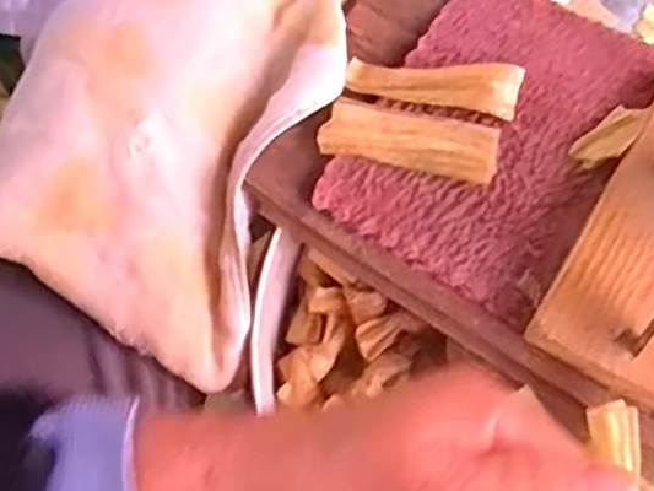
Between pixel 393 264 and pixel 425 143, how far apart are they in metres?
0.057

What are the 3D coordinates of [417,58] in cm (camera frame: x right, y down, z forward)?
(4.2, -8.8, 40.3)

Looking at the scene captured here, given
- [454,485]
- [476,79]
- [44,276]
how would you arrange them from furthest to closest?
[476,79] > [44,276] > [454,485]

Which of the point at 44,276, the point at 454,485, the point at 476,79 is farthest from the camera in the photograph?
the point at 476,79

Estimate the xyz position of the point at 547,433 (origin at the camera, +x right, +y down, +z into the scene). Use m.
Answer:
(0.063, 0.054, 0.245)

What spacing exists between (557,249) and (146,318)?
18.0 cm

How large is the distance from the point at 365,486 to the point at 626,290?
17.6cm

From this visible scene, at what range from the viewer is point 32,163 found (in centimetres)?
35.7

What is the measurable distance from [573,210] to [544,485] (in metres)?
0.176

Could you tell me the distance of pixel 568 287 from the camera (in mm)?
353

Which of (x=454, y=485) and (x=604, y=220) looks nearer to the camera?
(x=454, y=485)

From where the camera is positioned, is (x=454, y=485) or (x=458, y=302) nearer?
(x=454, y=485)

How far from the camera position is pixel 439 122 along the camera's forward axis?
0.394 metres

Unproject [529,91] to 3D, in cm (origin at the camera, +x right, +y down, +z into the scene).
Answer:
(9.3, -7.1, 39.7)

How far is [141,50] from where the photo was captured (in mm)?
372

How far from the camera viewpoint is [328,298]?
16.88 inches

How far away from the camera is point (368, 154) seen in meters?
0.390

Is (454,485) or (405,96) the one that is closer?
(454,485)

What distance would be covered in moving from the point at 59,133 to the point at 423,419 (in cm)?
20.7

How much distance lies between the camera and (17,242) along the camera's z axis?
350 mm

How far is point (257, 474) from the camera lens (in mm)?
230

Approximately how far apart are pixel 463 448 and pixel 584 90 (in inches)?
8.56

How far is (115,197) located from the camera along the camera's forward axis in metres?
0.362
